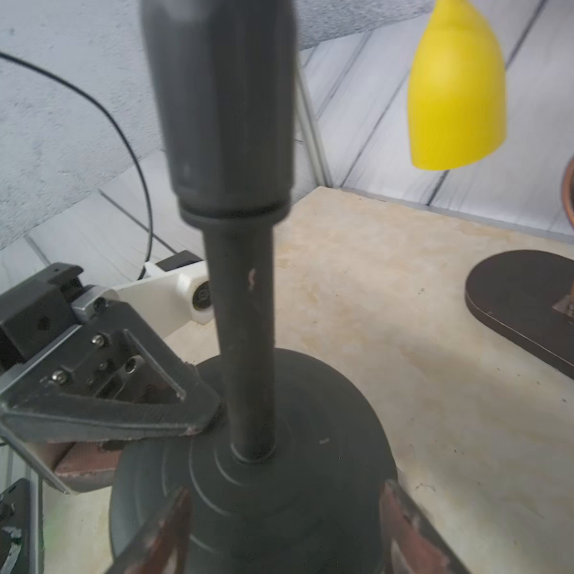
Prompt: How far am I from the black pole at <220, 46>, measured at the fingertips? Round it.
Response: 10 centimetres

